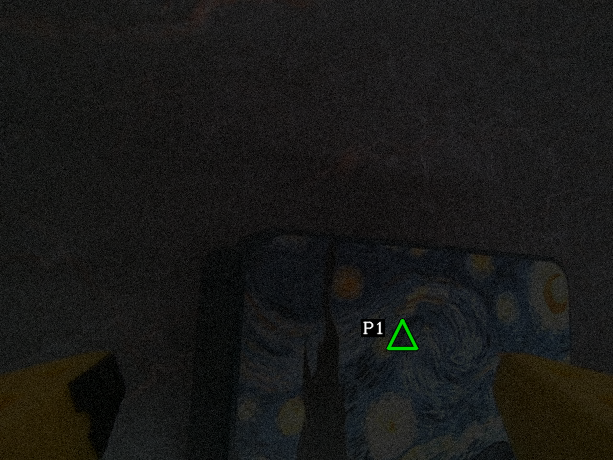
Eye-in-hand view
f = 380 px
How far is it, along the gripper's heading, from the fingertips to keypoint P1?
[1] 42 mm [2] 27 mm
1
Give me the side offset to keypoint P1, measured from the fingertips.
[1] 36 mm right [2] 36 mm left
1
